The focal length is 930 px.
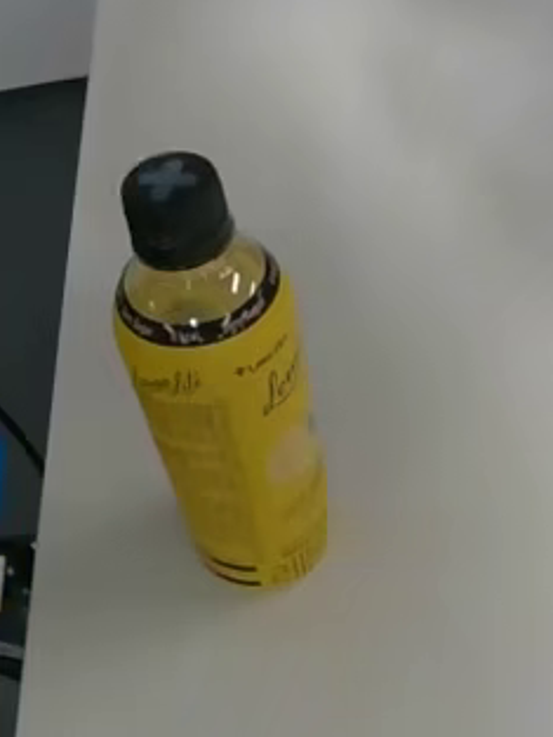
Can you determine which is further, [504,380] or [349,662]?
[504,380]

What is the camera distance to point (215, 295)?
0.29 meters

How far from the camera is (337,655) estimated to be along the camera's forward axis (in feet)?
1.25

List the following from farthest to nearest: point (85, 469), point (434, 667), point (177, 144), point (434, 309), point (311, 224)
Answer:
point (177, 144) > point (311, 224) > point (434, 309) > point (85, 469) > point (434, 667)

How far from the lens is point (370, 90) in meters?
0.64

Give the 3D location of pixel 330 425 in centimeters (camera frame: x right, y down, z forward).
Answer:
(2.7, 2.8, 45.9)

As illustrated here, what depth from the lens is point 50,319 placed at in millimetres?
1551

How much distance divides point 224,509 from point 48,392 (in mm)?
1143

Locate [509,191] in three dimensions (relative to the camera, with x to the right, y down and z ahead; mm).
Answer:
(140, -106, 556)

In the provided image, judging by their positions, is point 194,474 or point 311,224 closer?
point 194,474

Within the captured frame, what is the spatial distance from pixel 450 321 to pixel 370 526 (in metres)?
0.13

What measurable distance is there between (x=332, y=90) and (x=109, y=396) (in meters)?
0.29

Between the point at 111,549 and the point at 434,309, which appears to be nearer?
the point at 111,549

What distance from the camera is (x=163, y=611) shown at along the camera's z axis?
402 mm

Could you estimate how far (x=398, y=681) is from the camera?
37.2cm

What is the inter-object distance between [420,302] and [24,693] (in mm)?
278

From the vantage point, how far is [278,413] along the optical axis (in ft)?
1.05

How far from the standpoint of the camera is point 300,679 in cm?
37.7

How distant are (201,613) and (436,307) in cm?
20.9

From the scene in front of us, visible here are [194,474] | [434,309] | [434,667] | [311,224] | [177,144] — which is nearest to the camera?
[194,474]

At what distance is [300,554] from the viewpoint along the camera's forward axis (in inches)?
15.43

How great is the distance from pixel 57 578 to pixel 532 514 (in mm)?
215

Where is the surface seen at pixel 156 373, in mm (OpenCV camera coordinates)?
(-38, 1, 298)
